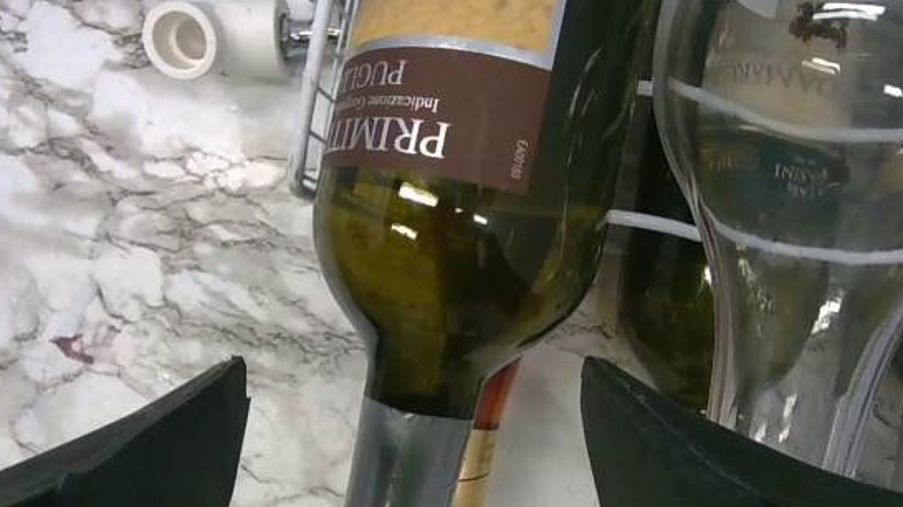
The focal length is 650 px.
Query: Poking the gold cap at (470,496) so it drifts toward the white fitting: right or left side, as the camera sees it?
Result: right
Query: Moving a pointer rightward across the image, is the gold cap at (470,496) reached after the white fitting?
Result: yes
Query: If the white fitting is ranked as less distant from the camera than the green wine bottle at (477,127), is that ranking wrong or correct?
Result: wrong
